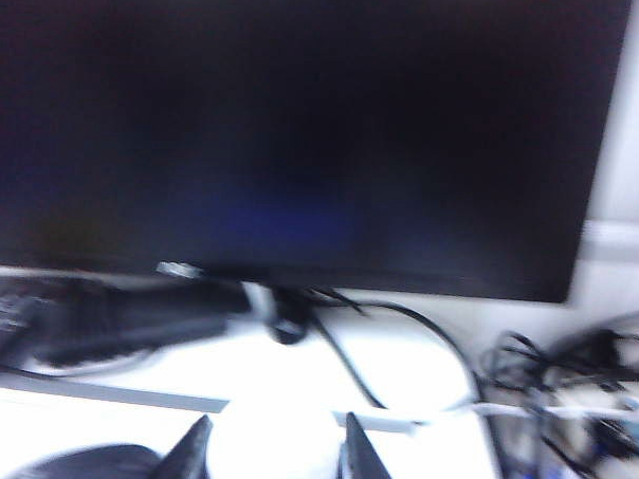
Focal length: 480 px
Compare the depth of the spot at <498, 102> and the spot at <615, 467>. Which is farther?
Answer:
The spot at <615, 467>
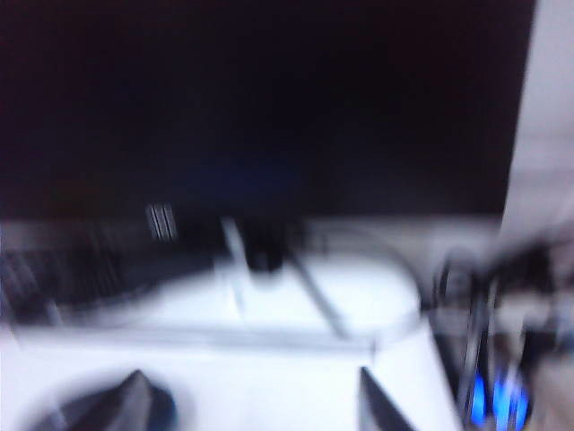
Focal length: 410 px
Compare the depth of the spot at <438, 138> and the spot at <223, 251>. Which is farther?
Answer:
The spot at <223, 251>
